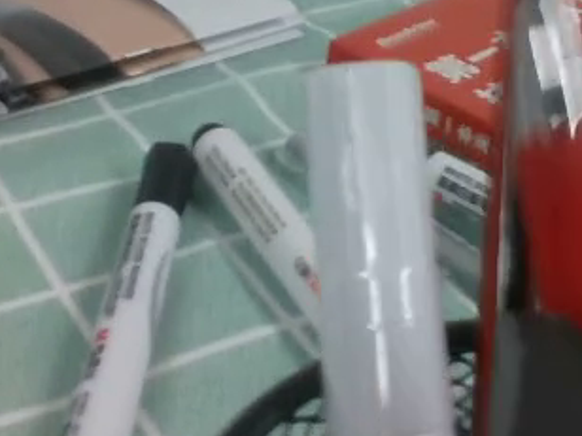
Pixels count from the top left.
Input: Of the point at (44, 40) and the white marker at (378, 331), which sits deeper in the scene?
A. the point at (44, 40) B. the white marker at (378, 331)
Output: A
